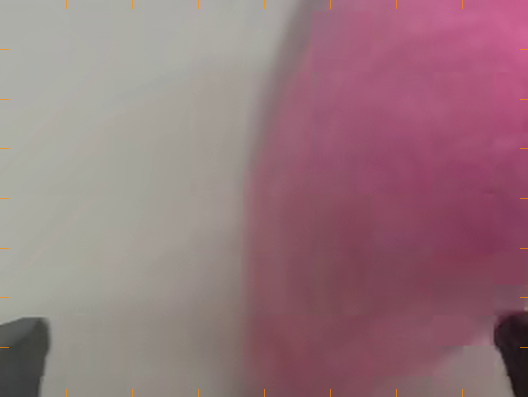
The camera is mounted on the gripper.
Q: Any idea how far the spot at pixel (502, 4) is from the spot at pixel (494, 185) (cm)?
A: 1.9 cm
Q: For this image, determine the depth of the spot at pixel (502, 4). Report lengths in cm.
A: 8.2 cm
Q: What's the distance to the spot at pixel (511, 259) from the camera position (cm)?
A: 8.4 cm
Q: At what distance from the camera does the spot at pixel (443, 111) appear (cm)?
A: 7.9 cm
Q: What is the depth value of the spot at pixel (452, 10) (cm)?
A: 8.2 cm
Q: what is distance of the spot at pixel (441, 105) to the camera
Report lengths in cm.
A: 7.9 cm
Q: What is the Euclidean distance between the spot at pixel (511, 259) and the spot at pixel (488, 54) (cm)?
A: 2.2 cm
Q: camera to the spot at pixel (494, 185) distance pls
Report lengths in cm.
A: 7.6 cm
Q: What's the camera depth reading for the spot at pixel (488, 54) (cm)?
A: 7.9 cm
